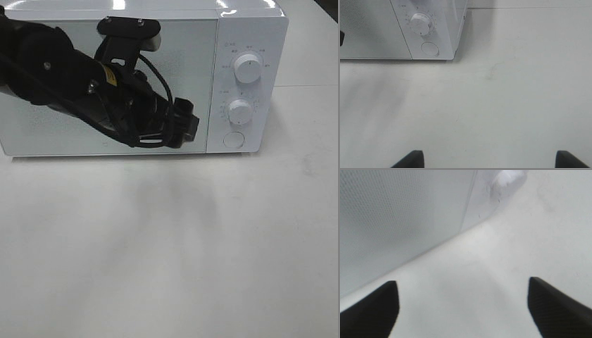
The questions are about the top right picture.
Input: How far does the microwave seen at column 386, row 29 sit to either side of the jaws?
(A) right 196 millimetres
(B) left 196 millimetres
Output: B
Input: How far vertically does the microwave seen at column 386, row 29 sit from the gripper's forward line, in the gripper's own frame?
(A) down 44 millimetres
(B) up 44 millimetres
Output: B
